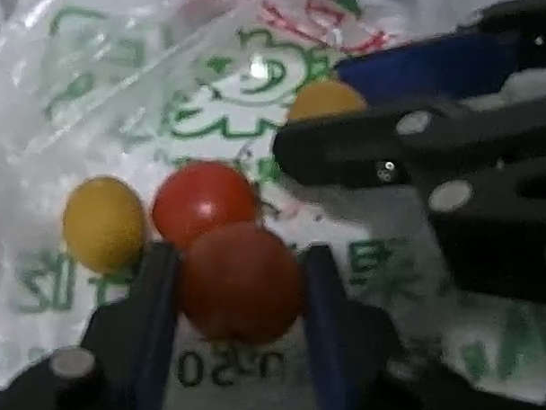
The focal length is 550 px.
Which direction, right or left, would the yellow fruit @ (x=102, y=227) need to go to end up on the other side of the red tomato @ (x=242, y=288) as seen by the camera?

right

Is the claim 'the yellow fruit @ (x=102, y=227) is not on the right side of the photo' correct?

yes

